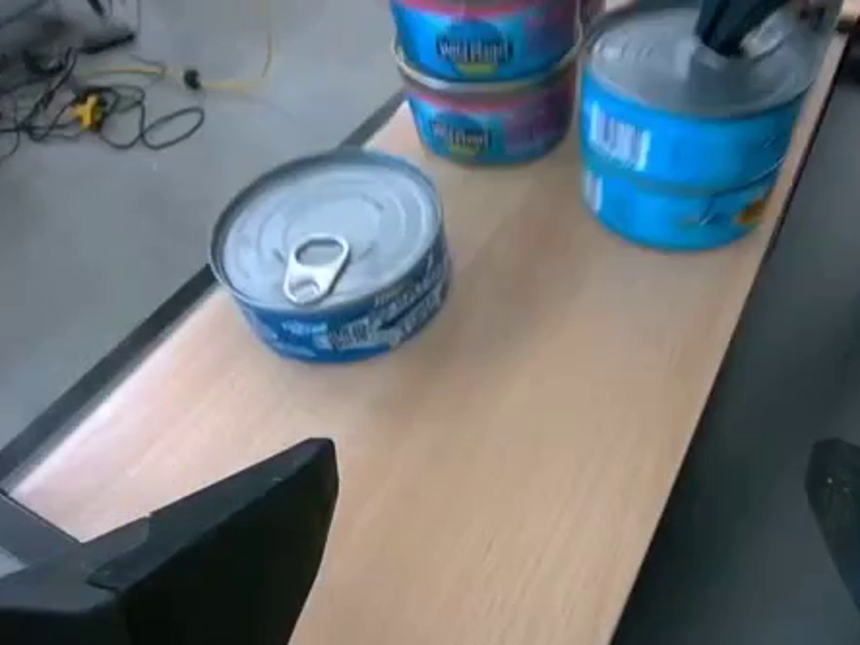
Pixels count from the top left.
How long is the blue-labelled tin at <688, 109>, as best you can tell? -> 76 millimetres
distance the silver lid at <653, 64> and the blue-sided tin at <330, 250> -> 136 millimetres
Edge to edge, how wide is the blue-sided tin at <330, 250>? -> 79 millimetres
